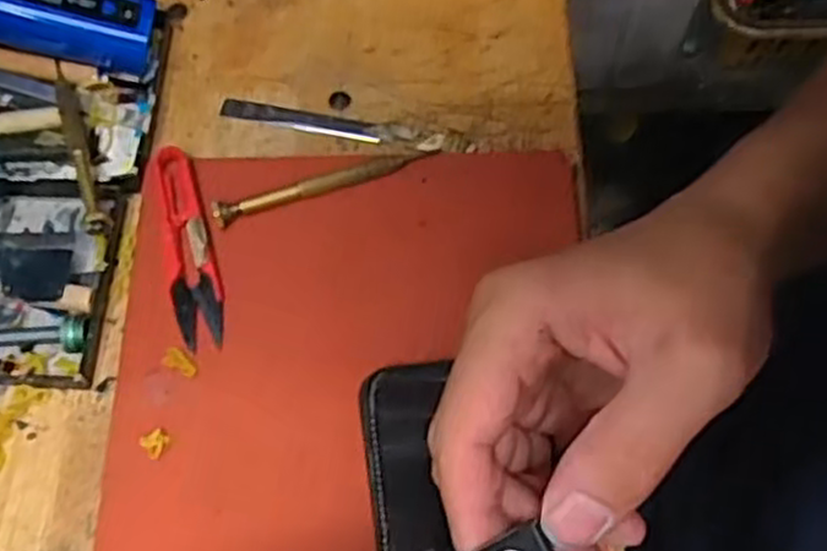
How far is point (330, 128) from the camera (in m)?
0.43
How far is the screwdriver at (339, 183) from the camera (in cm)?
41.6
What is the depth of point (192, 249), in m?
0.40
